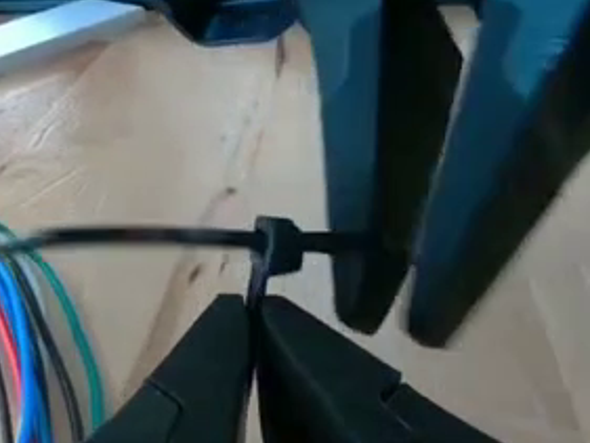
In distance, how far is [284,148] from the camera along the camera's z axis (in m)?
0.26

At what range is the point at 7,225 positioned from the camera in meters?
0.21

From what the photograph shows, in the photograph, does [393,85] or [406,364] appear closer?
[393,85]

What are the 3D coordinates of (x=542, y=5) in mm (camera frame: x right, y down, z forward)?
(35, -31, 104)

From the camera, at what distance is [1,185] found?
23.5cm

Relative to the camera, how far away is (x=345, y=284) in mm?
109

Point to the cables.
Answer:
(19, 309)

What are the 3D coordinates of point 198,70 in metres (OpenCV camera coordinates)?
(-0.049, -0.076, 0.336)

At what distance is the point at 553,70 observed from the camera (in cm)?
10.3

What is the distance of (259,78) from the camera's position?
1.072 ft

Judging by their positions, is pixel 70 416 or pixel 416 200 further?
pixel 70 416

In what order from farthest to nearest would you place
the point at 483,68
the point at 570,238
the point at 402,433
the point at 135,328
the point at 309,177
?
the point at 309,177 → the point at 570,238 → the point at 135,328 → the point at 483,68 → the point at 402,433

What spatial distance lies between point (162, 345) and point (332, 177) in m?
0.08

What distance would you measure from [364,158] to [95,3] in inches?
14.02

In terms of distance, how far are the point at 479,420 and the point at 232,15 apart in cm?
12.3

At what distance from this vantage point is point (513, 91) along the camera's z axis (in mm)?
103

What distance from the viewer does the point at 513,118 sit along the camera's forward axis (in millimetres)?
103

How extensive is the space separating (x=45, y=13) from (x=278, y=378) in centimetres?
37.7
